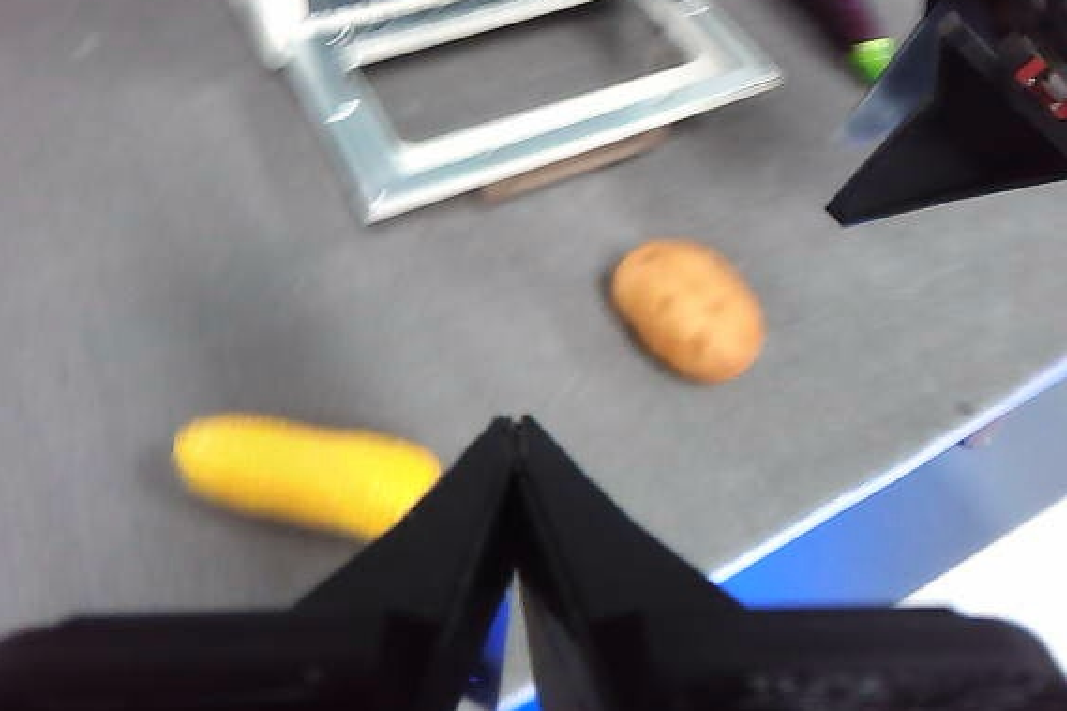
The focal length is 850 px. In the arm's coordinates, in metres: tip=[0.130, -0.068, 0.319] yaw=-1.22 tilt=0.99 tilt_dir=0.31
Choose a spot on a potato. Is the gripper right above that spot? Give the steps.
Potato: pixel (679, 295)
Going straight down, the gripper lands: below the picture
Error right in the picture ≈ 0.107 m
Error up in the picture ≈ 0.220 m
Picture right, in the arm's axes = (cos(yaw), sin(yaw)) = (cos(-1.22), sin(-1.22)) = (0.344, -0.939)
Picture up, in the arm's axes = (-sin(yaw), cos(yaw)) = (0.939, 0.344)
Move = error right · picture right + error up · picture up = 0.107 · (0.344, -0.939) + 0.220 · (0.939, 0.344) = (0.243, -0.025) m
Target = tip + move = (0.130, -0.068) + (0.243, -0.025) = (0.373, -0.093) m
Distance to move = √(0.243² + (-0.025)²) = 0.244 m
Lined up (within 0.02 m)? 0.244 ≥ 0.02, so no
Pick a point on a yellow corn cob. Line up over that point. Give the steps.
Yellow corn cob: pixel (351, 483)
Going straight down, the gripper lands: below the picture
Error right in the picture ≈ -0.061 m
Error up in the picture ≈ 0.106 m
Picture right, in the arm's axes = (cos(yaw), sin(yaw)) = (cos(-1.22), sin(-1.22)) = (0.344, -0.939)
Picture up, in the arm's axes = (-sin(yaw), cos(yaw)) = (0.939, 0.344)
Move = error right · picture right + error up · picture up = -0.061 · (0.344, -0.939) + 0.106 · (0.939, 0.344) = (0.079, 0.094) m
Target = tip + move = (0.130, -0.068) + (0.079, 0.094) = (0.209, 0.026) m
Distance to move = √(0.079² + 0.094²) = 0.123 m
Already lined up (within 0.02 m)? 0.123 ≥ 0.02, so no
